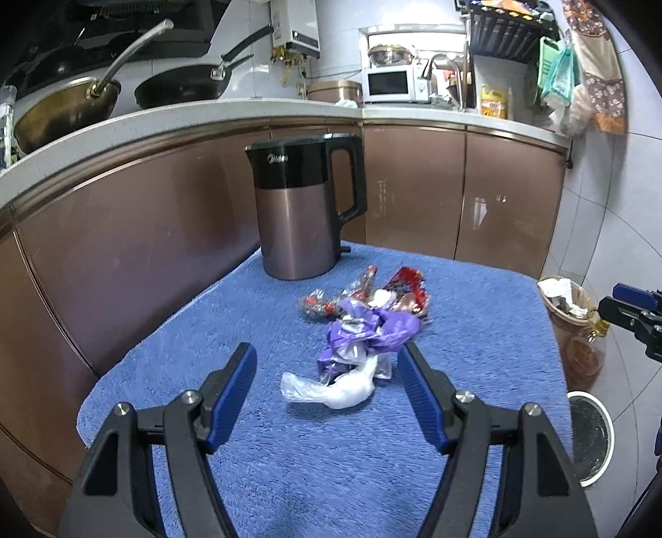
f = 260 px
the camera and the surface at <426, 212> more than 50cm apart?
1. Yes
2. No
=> 1. Yes
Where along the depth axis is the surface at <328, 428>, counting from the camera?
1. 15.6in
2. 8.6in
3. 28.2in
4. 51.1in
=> 2. 8.6in
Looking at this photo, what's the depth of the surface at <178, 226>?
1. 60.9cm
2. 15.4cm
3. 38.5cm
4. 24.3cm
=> 3. 38.5cm
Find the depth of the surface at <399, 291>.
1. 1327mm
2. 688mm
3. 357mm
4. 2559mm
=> 3. 357mm
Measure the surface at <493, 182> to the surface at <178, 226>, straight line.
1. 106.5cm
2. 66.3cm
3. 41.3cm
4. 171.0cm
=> 1. 106.5cm
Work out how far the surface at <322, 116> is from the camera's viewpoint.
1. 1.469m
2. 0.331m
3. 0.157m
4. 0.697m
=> 4. 0.697m
